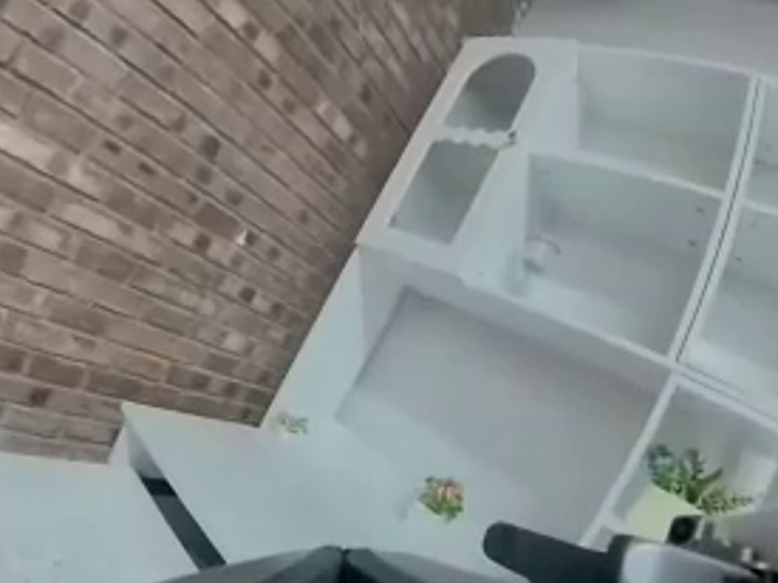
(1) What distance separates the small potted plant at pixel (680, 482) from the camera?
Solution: About 58.5 centimetres
